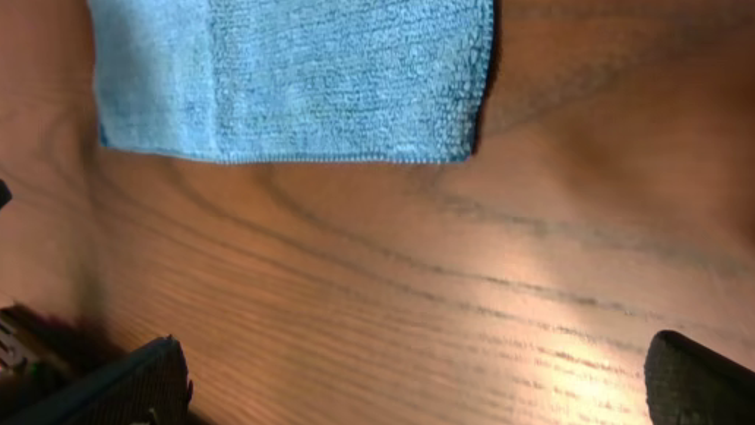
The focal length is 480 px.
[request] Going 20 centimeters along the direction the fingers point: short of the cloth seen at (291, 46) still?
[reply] Nope.
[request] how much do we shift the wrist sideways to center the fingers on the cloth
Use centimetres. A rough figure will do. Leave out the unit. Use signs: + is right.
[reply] -5
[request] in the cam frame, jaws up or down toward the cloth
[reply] up
